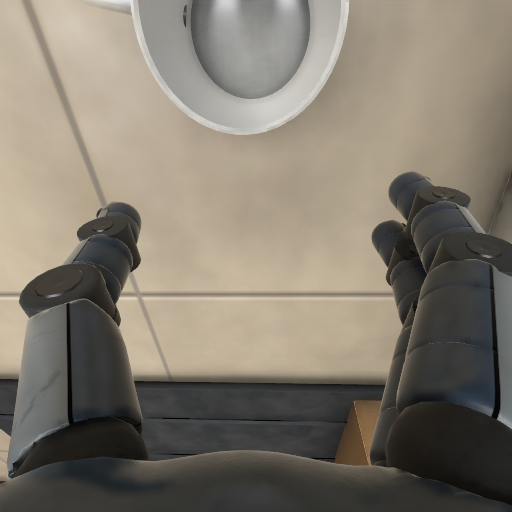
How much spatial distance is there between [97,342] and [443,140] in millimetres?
264

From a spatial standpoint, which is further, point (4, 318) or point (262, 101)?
point (4, 318)

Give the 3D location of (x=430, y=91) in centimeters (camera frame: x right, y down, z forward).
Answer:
(12.4, -11.7, 20.3)

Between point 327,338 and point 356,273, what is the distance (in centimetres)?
11.0

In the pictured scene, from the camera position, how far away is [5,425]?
515 mm

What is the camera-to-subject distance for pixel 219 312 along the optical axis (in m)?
0.345

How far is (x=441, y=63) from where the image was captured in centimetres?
19.3

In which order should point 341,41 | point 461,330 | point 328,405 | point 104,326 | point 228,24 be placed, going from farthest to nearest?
point 328,405
point 228,24
point 341,41
point 104,326
point 461,330

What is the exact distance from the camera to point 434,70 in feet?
0.640

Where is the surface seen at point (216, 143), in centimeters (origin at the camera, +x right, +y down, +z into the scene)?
(-3.2, -9.1, 22.9)

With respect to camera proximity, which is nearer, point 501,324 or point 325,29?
point 501,324

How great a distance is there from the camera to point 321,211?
10.27 inches

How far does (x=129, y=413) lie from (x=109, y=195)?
0.807 ft

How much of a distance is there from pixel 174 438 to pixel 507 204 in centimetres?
59.4

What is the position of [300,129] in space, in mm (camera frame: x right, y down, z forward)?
(34, -98, 220)

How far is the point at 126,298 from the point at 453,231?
33.7cm

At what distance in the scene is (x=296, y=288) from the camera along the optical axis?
318mm

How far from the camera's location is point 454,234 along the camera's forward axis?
7.5 centimetres

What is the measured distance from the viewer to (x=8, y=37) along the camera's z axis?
7.60 inches

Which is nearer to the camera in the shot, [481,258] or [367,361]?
[481,258]

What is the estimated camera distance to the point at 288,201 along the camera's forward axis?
0.841 ft

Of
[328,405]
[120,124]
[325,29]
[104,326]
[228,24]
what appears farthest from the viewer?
[328,405]

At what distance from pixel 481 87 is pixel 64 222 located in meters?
0.365
